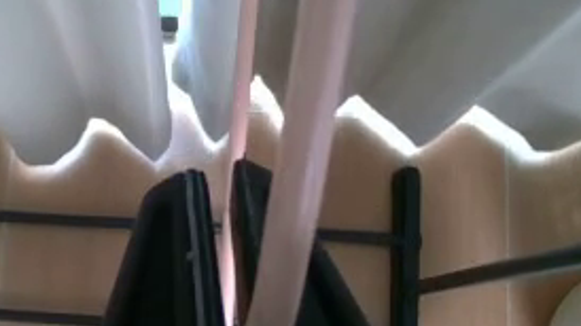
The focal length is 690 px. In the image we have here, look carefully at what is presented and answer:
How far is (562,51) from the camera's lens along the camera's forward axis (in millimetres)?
940

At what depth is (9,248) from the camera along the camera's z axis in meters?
1.097

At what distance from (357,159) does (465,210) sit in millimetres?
198

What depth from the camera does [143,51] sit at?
0.781 meters

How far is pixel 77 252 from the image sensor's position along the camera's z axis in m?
1.112

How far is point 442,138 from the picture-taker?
1.251 metres

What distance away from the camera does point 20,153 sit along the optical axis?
104.9cm

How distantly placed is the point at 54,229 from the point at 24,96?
0.290 meters

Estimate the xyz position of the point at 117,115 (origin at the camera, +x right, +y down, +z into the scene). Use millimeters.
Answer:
(-270, -76, 1056)

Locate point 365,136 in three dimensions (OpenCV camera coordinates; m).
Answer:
(0.121, -0.044, 1.232)

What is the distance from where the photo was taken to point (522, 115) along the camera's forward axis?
3.700 ft

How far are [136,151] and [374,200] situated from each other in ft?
1.345

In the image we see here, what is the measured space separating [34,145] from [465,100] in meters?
0.634

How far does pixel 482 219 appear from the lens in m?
1.223

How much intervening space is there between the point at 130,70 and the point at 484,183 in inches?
26.32

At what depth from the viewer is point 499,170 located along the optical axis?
4.108ft

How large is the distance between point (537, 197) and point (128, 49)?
0.773 metres

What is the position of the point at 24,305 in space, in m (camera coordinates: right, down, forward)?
(-0.439, 0.235, 1.074)
